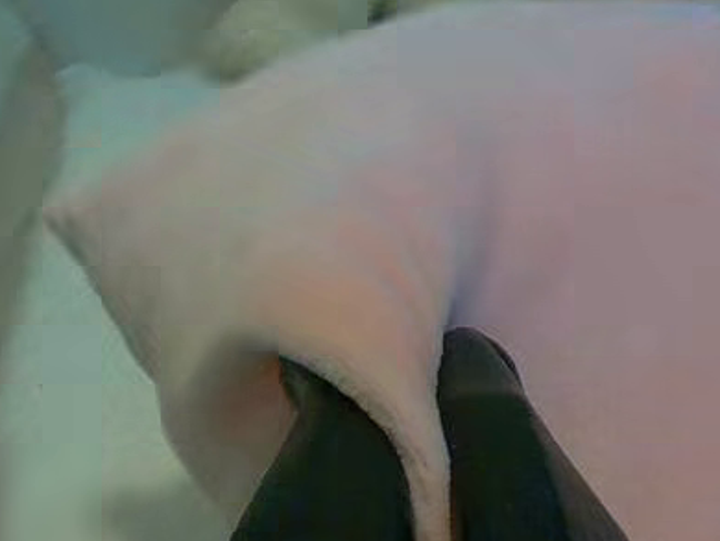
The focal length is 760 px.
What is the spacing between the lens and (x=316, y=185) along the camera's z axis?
10.9 cm

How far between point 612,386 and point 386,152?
49mm

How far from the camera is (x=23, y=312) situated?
543 millimetres

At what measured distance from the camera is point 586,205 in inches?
5.16

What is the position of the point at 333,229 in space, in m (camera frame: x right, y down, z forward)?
(-0.003, -0.005, 0.093)

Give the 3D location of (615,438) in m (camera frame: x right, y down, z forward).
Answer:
(0.033, 0.022, 0.099)

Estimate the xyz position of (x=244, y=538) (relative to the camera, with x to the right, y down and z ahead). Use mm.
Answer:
(-10, 22, 62)

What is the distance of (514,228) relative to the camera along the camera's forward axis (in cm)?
12.2

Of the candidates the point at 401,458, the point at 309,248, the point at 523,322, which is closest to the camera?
the point at 401,458

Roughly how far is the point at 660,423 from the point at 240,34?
1069 millimetres

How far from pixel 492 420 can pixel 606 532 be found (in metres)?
0.014

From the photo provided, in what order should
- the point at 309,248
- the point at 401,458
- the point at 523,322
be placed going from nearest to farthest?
1. the point at 401,458
2. the point at 309,248
3. the point at 523,322

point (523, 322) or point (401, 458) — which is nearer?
point (401, 458)

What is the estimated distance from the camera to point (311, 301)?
0.079 meters

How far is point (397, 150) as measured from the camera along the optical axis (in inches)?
4.74

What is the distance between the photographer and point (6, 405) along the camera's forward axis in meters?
0.453

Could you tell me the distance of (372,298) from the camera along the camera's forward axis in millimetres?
79

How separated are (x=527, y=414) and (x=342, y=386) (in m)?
0.018

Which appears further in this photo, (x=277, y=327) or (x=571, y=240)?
(x=571, y=240)

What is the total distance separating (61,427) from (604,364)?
0.395 meters

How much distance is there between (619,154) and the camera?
0.140 meters

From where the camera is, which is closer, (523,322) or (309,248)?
(309,248)
